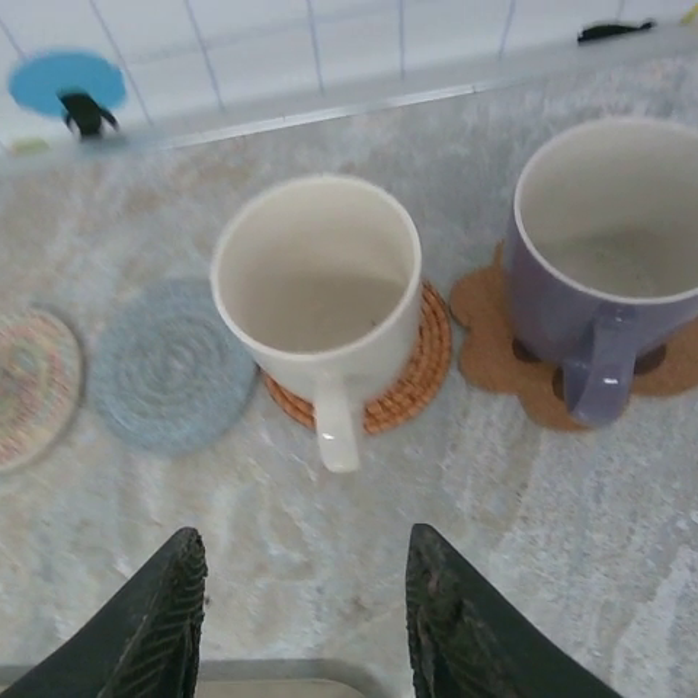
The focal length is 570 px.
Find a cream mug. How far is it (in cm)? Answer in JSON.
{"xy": [314, 268], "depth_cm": 27.5}
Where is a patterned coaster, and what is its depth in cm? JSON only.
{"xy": [7, 386], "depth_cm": 35.1}
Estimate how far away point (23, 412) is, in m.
0.341
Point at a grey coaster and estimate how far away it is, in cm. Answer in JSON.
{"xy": [173, 377], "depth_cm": 32.9}
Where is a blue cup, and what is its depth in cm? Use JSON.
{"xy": [631, 226], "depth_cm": 27.5}
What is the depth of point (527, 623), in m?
0.063
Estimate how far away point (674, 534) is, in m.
0.251
